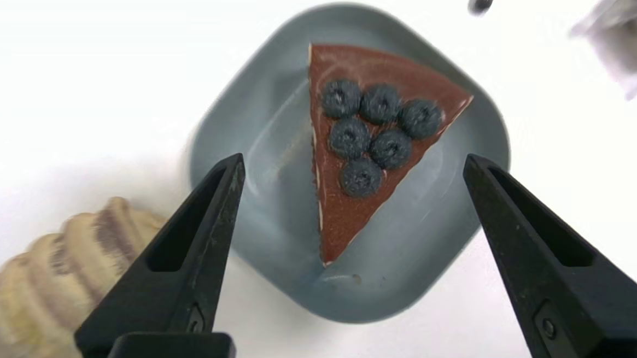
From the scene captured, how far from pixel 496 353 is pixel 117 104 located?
24.7cm

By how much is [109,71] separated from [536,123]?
23.6 cm

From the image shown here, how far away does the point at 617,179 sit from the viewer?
183mm

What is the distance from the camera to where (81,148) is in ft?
0.646

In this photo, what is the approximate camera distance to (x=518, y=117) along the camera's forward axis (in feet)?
0.610

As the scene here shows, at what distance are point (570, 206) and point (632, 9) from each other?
0.100m

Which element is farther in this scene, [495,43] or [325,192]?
[495,43]

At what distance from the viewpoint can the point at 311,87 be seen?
0.483 ft

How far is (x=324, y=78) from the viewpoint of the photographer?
14.4 centimetres

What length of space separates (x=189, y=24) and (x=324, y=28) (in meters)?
0.078

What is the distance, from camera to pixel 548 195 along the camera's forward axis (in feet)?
0.608

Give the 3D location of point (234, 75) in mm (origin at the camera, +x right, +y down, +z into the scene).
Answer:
(-46, -57, 194)

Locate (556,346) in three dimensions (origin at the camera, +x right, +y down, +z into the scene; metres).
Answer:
(0.052, 0.036, 0.075)

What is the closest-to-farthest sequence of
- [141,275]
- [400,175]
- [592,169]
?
[141,275], [400,175], [592,169]

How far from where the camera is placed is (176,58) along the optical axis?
0.195m

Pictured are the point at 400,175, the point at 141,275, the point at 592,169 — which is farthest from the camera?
the point at 592,169

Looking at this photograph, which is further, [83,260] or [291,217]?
[291,217]

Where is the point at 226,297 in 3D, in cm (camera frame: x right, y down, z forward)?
(-5.0, 6.4, 19.3)

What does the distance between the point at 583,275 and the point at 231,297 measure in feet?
0.537

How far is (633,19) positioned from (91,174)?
294 mm

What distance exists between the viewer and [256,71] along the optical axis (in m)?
0.171

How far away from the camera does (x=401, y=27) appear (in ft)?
0.543

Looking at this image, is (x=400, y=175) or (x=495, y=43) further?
(x=495, y=43)
